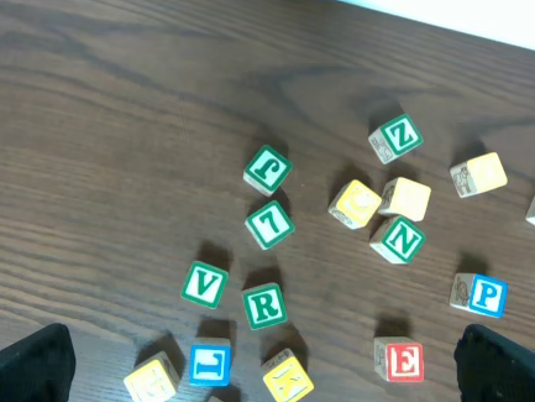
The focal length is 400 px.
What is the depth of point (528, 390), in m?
0.07
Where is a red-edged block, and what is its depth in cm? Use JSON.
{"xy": [399, 366], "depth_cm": 32.0}
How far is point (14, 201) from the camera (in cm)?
34.6
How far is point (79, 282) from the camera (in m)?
0.34
